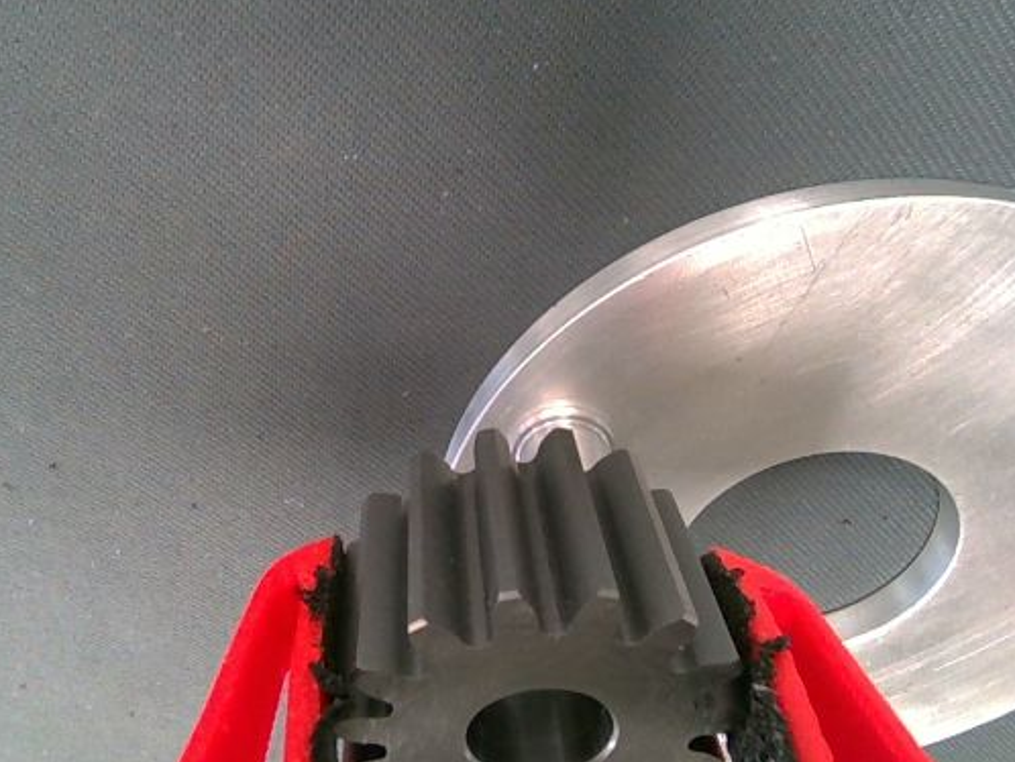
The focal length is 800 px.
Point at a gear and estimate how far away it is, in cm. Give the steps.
Position in the image: (541, 655)
Edge pixels: (349, 623), (731, 645)
Span in the image = sqrt((731 - 349)^2 + (645 - 623)^2) = 383 px
Actual span ≈ 3.7 cm
Depth = focal length * actual span / span in the image = 800 * 3.7 / 383 = 7.7 cm
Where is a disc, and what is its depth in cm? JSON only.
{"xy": [897, 318], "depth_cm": 11.8}
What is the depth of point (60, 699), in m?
0.183
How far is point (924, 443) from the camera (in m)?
0.130
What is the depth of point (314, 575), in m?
0.081
